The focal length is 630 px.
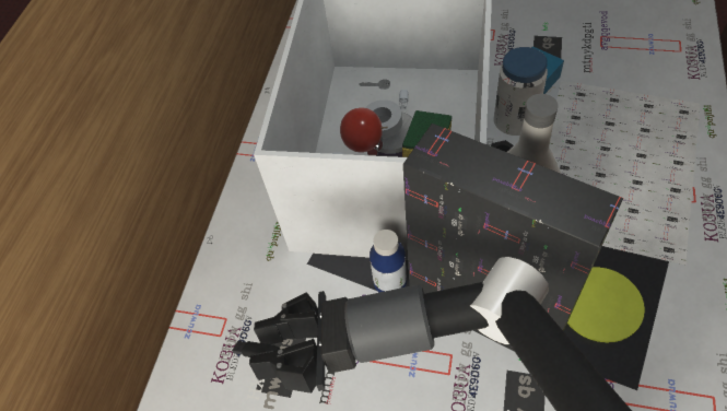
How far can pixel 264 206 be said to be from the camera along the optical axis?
94.8 cm

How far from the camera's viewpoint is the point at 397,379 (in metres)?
0.78

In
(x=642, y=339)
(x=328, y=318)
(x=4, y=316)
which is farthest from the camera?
(x=642, y=339)

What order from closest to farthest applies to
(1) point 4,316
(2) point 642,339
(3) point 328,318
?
(3) point 328,318 < (1) point 4,316 < (2) point 642,339

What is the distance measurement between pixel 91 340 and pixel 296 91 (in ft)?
1.42

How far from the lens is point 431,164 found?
0.59 meters

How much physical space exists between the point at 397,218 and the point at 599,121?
15.93 inches

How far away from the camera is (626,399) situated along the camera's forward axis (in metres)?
0.74

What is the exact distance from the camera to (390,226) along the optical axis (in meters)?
0.81

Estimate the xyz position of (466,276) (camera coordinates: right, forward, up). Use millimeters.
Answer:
(115, 702, -79)

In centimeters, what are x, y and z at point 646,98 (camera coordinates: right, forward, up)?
(44.6, 100.0, 16.8)

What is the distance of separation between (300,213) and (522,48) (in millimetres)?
400

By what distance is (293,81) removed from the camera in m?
0.84

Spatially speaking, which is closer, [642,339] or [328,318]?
[328,318]

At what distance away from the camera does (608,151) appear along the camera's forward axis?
0.95m

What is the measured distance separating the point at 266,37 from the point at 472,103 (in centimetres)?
52.9

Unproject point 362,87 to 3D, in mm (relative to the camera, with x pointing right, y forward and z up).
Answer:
(-2, 1065, 199)

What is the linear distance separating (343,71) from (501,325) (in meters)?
0.68

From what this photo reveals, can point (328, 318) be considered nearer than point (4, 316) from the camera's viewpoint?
Yes

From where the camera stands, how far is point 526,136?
639 millimetres

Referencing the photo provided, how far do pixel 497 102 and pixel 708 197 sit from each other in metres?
0.32

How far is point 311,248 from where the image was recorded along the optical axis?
0.88 meters
